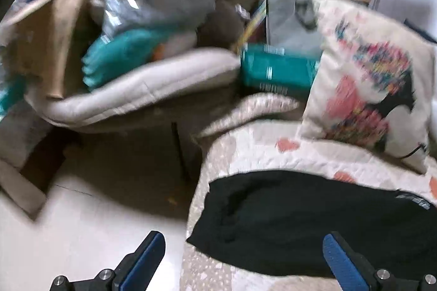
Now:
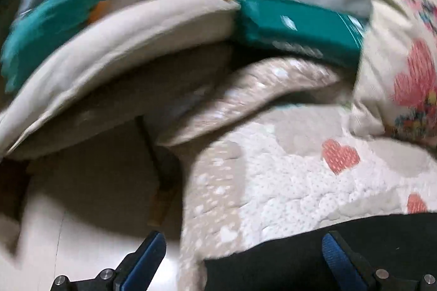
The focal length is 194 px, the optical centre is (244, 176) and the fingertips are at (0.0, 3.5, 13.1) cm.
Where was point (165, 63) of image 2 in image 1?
[199, 94]
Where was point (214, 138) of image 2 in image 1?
[221, 134]
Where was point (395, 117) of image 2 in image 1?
[331, 125]
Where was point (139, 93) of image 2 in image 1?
[178, 109]
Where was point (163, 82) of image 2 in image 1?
[197, 103]
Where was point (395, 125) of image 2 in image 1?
[332, 130]
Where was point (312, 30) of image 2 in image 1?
[284, 76]
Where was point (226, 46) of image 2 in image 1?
[233, 85]
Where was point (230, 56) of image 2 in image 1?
[235, 90]
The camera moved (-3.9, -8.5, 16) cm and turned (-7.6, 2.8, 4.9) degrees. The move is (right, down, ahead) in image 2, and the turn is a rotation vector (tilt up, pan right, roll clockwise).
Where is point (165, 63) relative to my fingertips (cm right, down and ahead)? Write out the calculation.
In image 1: (199, 94)
Lens distortion: too large to triangulate
Depth by eye ≈ 14.6 cm
Right of the camera ≈ -7.2 cm
Down from the camera ≈ -10.4 cm
From the fingertips = (right, down, depth) − fingertips = (-7.2, -10.4, 14.6) − (0.0, 3.5, 13.1) = (-7.2, -13.9, 1.5) cm
Would closing now pinch that exact spot? no
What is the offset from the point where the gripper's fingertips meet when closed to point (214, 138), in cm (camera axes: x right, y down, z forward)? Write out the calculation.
In image 1: (221, 134)
Lens distortion: small
Without the rotation = (221, 134) rotated by (7.6, -2.8, -4.9) degrees = (205, 108)
Parallax in y = 108 − 138 = -30 px
Pixels from centre = 108 − 176 = -68 px
Depth = (focal length × move down − pixels from centre × move ahead) / parallax = (194 × (-8.5) − (-68) × 16) / (-30) = (-1649 − (-1088)) / (-30) = -561 / (-30) = 18.7 cm
Right of the camera = (x − centre x) × depth / focal length = (214 − 244) × 18.7 / 194 = -2.9 cm
Down from the camera = (y − centre y) × depth / focal length = (138 − 176) × 18.7 / 194 = -3.7 cm
From the fingertips = (right, down, depth) − fingertips = (-2.9, -3.7, 18.7) − (0.0, 3.5, 13.1) = (-2.9, -7.2, 5.6) cm
Would closing now pinch that exact spot? no
